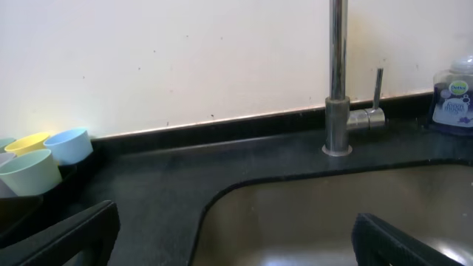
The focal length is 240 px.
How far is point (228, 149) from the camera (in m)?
0.47
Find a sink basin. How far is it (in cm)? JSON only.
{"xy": [278, 224], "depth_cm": 39.9}
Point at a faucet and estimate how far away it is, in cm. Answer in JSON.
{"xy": [344, 120], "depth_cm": 36.9}
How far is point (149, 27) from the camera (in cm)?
43.3
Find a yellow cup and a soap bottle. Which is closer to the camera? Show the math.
Yellow cup: pixel (26, 144), depth: about 49.5 cm
Soap bottle: pixel (451, 113), depth: about 39.2 cm
Comparison: 39.2 < 49.5
Answer: soap bottle
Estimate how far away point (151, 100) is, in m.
0.49
